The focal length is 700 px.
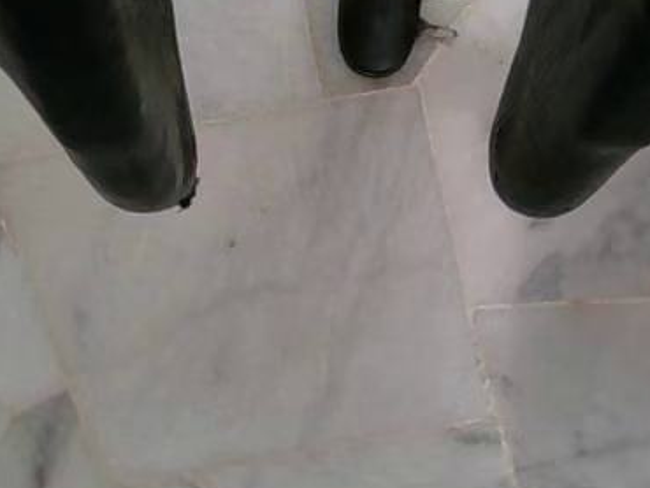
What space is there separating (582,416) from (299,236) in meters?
0.319

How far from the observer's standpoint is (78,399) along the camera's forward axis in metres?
0.665

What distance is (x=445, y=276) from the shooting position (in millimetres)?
656

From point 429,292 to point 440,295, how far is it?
1.0 centimetres

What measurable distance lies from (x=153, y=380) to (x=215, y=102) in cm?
26.7

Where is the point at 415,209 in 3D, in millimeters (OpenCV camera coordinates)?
(84, -31, 651)

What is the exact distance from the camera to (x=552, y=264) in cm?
65.4

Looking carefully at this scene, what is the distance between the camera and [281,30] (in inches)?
25.19

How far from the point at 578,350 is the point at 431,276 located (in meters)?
0.157

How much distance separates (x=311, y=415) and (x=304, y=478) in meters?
0.062

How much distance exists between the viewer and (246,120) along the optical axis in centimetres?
64.7

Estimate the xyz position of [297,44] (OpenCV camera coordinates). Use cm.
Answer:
(-2.5, -18.2, 64.1)

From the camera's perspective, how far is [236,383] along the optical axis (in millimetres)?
665

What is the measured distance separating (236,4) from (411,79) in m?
0.174

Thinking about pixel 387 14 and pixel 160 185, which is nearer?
pixel 160 185

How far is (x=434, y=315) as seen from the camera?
0.658 metres

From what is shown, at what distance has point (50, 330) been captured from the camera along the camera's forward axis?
2.169 ft

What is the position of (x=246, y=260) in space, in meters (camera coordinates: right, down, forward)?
(-0.073, 0.016, 0.658)

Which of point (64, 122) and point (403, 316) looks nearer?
point (64, 122)

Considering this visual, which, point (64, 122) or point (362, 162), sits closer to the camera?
point (64, 122)

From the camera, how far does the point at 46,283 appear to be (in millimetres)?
659
